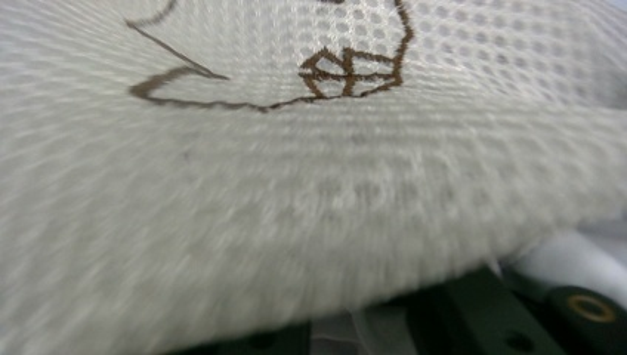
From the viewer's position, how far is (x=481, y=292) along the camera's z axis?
0.062 meters

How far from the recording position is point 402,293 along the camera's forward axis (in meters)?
0.070

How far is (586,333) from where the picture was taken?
5.5 centimetres

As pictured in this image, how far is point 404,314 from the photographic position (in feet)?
0.237

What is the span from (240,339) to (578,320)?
0.062m

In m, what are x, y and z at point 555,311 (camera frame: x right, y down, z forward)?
(0.047, 0.026, 0.061)

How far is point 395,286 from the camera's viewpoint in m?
0.070

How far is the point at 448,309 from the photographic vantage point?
6.0 cm

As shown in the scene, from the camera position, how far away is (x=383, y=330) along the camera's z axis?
7.2 centimetres

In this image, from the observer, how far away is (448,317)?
59mm

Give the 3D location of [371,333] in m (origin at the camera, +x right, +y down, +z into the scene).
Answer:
(0.013, 0.035, 0.072)

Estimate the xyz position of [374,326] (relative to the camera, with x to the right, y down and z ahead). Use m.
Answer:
(0.014, 0.034, 0.072)

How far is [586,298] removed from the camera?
0.207 feet
